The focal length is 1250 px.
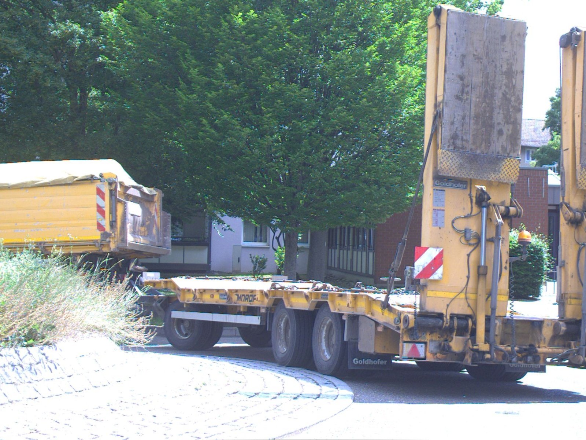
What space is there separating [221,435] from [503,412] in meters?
3.37

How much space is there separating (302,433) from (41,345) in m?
2.45

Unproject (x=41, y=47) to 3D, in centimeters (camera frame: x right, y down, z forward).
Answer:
(-544, -370, 2718)

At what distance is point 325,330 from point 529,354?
3101 mm

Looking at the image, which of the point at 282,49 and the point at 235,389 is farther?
the point at 282,49

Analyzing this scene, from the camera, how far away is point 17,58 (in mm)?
26894

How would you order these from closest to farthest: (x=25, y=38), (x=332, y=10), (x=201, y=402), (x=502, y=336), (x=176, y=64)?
(x=201, y=402) < (x=502, y=336) < (x=332, y=10) < (x=176, y=64) < (x=25, y=38)

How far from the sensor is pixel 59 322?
1024 centimetres

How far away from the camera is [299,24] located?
24.3m

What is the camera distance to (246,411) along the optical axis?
32.3ft

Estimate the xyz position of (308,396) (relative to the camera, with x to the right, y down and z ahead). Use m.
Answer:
(0.14, 1.56, 11.14)

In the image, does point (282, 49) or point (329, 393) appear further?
point (282, 49)

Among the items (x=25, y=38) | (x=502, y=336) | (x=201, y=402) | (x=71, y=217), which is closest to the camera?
(x=201, y=402)

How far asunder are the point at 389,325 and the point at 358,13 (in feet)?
40.2

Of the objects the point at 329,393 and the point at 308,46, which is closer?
the point at 329,393

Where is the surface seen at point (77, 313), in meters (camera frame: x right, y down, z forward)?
(-1.73, 0.75, 10.10)

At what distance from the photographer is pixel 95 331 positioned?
37.8ft

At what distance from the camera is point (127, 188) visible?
20.0 metres

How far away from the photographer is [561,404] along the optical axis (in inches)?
464

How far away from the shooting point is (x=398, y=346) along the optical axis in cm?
1173

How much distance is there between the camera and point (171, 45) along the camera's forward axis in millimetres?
24722

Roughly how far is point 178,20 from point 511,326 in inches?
564

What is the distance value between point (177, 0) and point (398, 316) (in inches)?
547
